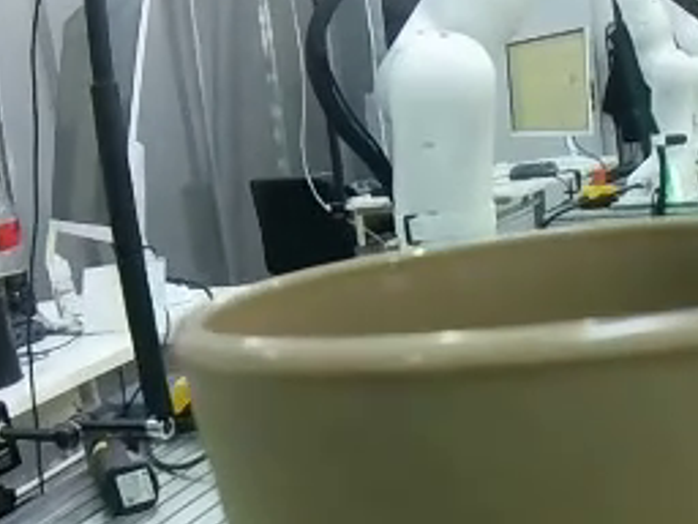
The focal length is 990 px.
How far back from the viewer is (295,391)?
0.07 meters

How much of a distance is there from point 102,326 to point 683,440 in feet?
4.03

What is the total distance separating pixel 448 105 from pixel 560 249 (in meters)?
0.89

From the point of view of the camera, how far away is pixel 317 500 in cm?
6.8

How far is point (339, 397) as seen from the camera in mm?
64

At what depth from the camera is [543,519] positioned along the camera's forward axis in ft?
0.20

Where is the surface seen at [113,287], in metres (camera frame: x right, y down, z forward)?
(-0.300, 0.027, 1.225)

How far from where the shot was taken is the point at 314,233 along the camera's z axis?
128.34 inches

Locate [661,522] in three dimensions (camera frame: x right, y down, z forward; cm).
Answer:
(2.0, 1.7, 5.9)

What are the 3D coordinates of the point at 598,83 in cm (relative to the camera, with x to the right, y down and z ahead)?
(86.5, -65.1, 338.5)

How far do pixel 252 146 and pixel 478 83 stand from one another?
13.851 ft

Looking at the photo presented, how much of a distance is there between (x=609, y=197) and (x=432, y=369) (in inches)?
102.63

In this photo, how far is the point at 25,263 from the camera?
149.1cm

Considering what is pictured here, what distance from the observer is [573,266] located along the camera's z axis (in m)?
0.13

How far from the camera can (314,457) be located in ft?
0.22

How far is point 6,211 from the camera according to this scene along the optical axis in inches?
57.53
